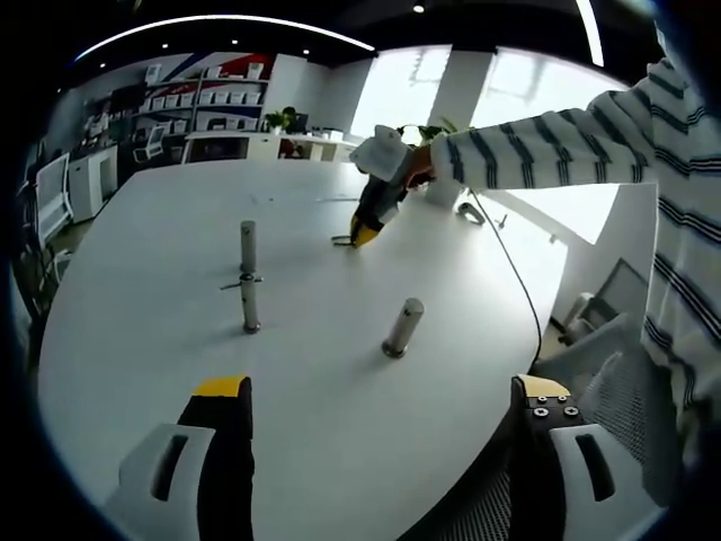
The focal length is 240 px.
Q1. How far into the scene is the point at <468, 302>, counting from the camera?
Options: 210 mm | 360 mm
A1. 360 mm

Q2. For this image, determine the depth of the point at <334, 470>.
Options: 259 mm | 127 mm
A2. 127 mm

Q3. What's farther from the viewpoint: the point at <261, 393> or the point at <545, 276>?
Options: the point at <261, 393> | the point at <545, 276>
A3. the point at <545, 276>

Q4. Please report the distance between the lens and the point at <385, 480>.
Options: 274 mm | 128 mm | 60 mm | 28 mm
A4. 128 mm

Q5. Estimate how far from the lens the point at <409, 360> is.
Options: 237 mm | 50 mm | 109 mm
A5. 237 mm

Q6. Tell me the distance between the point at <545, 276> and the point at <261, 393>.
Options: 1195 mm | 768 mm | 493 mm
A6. 768 mm

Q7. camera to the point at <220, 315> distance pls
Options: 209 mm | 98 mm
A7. 209 mm

